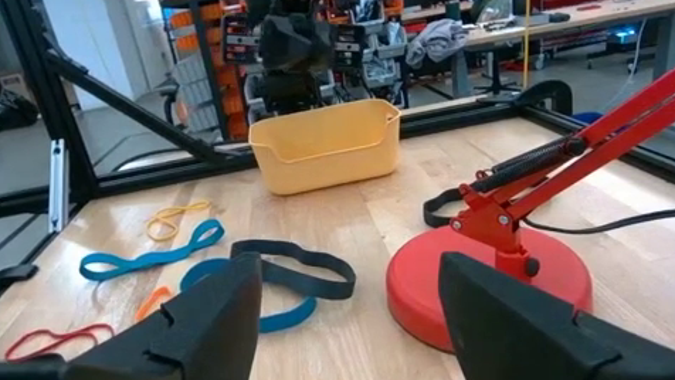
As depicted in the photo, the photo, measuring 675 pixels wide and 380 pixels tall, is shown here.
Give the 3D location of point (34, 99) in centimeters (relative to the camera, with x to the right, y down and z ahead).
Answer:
(-45.1, -13.4, 65.1)

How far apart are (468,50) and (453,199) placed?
1.91 m

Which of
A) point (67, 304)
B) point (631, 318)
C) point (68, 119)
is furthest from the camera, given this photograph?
point (68, 119)

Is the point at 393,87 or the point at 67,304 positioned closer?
the point at 67,304

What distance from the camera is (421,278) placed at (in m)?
0.36

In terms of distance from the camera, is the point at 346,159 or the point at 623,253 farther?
the point at 346,159

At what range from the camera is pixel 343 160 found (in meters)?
0.59

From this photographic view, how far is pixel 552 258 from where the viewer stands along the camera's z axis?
0.36m

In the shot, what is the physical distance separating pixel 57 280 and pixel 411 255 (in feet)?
1.29

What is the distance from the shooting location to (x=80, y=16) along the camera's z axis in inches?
184.03

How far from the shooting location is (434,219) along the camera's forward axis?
1.568 feet

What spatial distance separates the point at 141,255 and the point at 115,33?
202.90 inches

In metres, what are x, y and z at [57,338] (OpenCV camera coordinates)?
(-0.252, 0.133, 0.394)

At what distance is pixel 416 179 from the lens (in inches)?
23.62

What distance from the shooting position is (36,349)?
0.38 m

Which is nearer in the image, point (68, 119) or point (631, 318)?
point (631, 318)

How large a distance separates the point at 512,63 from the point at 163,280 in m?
3.56

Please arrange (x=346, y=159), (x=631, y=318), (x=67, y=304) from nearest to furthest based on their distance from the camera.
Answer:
(x=631, y=318)
(x=67, y=304)
(x=346, y=159)

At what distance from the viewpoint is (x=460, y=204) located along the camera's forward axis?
1.704 ft

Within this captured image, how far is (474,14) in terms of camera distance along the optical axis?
328.6 cm

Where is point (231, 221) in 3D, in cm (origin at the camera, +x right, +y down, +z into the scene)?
(-13.3, 4.0, 56.7)

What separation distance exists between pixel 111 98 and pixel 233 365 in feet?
2.28

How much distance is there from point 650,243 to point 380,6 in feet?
6.24
